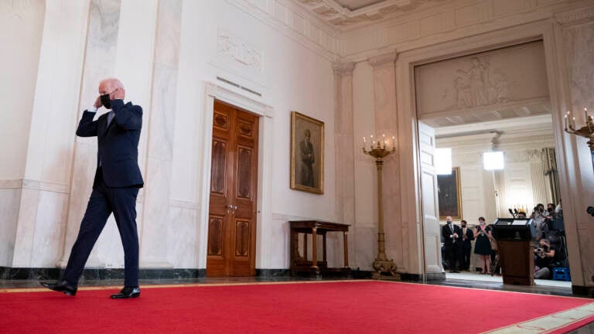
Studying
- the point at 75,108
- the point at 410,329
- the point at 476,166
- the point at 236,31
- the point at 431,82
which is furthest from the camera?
the point at 476,166

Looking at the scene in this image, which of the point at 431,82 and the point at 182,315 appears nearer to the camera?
the point at 182,315

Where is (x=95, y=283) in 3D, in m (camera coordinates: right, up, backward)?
(-2.00, -1.16, -4.65)

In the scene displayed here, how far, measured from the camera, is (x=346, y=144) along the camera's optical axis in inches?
372

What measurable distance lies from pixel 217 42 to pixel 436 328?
19.3 feet

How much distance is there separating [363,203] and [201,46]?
429cm

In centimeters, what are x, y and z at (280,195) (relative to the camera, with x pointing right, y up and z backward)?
(-29, -48, -802)

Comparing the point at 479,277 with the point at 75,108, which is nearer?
the point at 75,108

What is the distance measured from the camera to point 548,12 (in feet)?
25.0

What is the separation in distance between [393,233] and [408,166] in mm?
1278

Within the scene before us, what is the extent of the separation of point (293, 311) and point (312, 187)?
19.1 feet

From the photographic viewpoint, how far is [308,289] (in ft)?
15.6

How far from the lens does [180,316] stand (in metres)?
2.45

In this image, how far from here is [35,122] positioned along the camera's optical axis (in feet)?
16.5

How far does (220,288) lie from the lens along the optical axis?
4391 millimetres

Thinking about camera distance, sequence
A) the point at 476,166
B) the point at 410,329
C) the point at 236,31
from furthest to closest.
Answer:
1. the point at 476,166
2. the point at 236,31
3. the point at 410,329

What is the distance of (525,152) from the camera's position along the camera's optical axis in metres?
14.0

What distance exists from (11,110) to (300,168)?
15.3 ft

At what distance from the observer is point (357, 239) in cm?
906

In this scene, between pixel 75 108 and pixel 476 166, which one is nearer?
pixel 75 108

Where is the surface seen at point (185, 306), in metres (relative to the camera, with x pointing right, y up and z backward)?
(-0.69, -0.86, -2.89)

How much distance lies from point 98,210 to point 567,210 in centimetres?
658

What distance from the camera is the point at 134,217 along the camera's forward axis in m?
3.37
